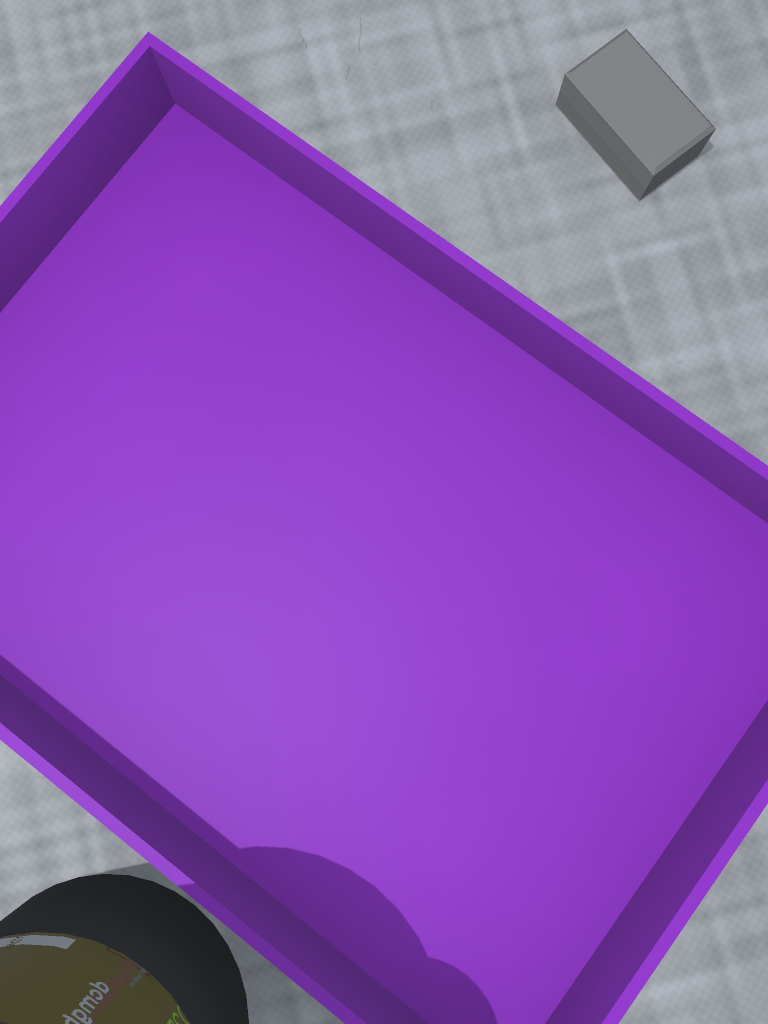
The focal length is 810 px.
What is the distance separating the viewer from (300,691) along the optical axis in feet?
0.709

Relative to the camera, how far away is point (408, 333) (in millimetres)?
228

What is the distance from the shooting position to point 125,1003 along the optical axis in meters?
0.159

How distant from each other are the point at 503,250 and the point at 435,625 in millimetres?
110

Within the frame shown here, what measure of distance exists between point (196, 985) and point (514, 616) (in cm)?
11.7

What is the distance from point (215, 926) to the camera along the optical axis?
8.34 inches

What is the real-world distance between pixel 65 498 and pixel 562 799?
157 mm

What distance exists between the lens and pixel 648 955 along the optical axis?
0.183 meters

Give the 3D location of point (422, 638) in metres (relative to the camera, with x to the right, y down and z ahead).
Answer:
(0.010, 0.034, 0.217)

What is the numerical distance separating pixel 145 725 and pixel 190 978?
62 mm

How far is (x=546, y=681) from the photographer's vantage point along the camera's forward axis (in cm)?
21.5

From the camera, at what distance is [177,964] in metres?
0.184

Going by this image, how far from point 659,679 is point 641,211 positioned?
0.134 metres

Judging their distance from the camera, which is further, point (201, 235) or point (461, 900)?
point (201, 235)

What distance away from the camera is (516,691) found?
0.215m

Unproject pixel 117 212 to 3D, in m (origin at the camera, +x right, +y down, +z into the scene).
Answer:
(-0.078, -0.087, 0.235)

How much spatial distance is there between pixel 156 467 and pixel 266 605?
0.050m

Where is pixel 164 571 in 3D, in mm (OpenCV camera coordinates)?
(-60, 16, 221)

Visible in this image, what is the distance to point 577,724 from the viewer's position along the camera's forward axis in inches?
8.41
